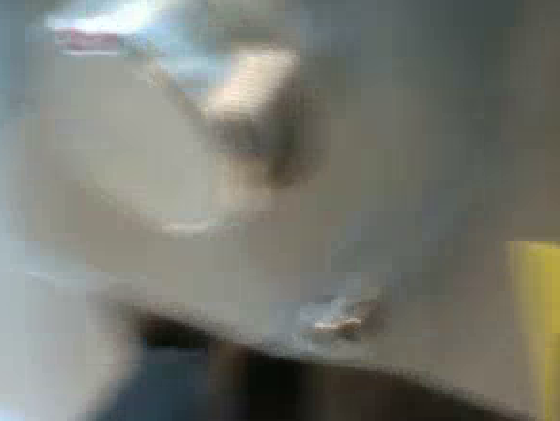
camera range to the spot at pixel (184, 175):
17.6 centimeters.
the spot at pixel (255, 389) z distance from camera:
25.3 centimeters.
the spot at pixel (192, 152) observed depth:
17.2 centimeters.
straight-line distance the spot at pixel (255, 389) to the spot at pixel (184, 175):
8.9 centimeters.
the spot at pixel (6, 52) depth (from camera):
20.9 centimeters.
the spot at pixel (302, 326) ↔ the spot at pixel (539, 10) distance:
8.9 centimeters.
